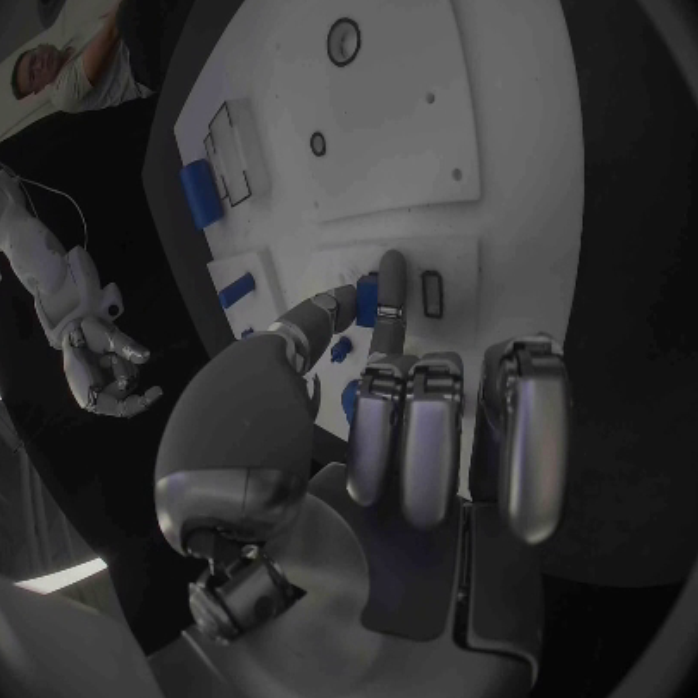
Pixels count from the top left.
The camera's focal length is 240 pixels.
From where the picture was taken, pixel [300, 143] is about 12.4 centimetres away.
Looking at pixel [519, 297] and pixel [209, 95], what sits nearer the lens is pixel [519, 297].
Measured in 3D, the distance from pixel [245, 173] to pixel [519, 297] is 19.4 centimetres.
